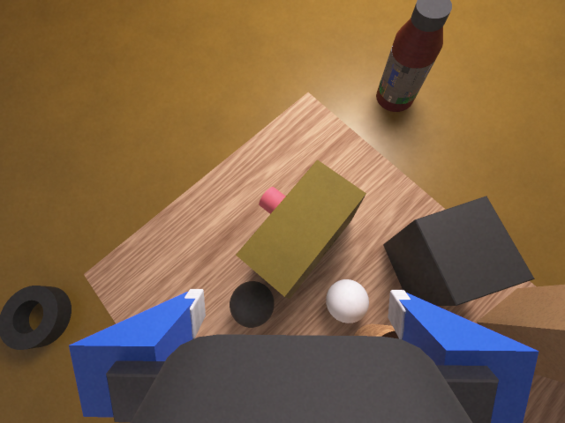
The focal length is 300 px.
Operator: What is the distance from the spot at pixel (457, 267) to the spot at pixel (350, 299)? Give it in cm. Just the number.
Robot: 9
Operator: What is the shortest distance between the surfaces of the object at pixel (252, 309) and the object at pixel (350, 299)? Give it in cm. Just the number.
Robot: 5
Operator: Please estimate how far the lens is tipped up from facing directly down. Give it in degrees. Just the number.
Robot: 18
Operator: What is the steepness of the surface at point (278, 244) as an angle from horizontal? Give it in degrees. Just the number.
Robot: 0
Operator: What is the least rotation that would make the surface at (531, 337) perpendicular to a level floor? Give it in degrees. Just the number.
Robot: 0
